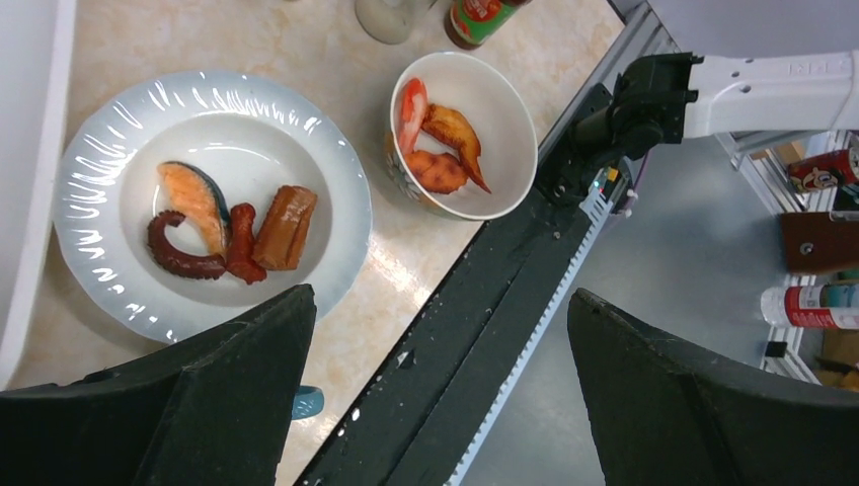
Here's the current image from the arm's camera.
To reach the white plate near (222,120), which way would the white bowl near (469,88) need to slide across the image, right or left? Answer: Left
To reach the white bowl near (469,88), which way would the blue mug near (308,402) need to slide across the image, right or left? Answer: Right
would the blue mug near (308,402) travel farther from the camera or closer to it on its way to the white bowl near (469,88)? Answer: Farther
With the blue mug near (308,402) as the fixed target, is the white plate near (222,120) moved down or up in the image? Answer: Down
Toward the blue mug near (308,402) in the image: is the white bowl near (469,88) moved up or down? Answer: Down
